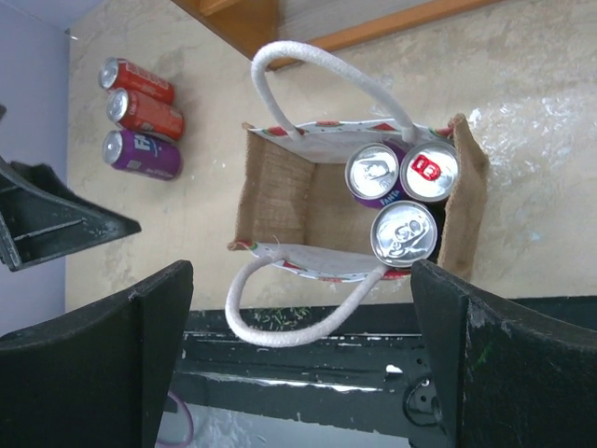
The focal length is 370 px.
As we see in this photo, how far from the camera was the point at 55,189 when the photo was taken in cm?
38.6

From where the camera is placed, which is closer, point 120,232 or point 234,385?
point 120,232

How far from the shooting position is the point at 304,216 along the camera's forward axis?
49.4cm

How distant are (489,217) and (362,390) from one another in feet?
0.829

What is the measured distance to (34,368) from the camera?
62 millimetres

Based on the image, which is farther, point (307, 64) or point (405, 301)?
point (307, 64)

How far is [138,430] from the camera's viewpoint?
0.101m

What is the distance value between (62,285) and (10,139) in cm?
33.4

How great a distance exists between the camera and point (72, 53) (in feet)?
2.877

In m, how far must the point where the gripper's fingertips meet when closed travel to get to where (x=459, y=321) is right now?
0.065

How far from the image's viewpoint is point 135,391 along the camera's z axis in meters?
0.099

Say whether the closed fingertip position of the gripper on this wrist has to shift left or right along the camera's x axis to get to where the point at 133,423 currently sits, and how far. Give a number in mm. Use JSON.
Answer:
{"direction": "left", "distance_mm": 45}

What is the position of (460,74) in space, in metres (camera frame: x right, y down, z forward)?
(0.182, -0.181, 0.424)

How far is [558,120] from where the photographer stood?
0.372 meters

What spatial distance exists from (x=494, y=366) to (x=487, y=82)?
16.22 inches

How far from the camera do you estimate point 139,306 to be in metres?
0.101

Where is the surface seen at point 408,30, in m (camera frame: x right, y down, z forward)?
(0.131, -0.251, 0.459)

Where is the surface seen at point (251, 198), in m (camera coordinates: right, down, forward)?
(-0.057, -0.033, 0.391)

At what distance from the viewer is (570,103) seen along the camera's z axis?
1.206ft

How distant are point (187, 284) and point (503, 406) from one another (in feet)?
0.360

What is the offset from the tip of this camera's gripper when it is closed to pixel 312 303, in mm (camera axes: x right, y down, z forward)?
(12, 85, 347)

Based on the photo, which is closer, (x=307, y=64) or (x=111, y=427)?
(x=111, y=427)

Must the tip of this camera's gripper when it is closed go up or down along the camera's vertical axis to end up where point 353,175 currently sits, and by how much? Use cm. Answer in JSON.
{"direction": "up", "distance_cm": 6.8}

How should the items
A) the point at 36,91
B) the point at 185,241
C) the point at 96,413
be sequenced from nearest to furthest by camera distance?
the point at 96,413, the point at 185,241, the point at 36,91

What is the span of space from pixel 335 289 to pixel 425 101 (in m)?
0.261

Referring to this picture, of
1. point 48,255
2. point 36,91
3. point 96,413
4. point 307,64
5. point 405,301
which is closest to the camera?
point 96,413
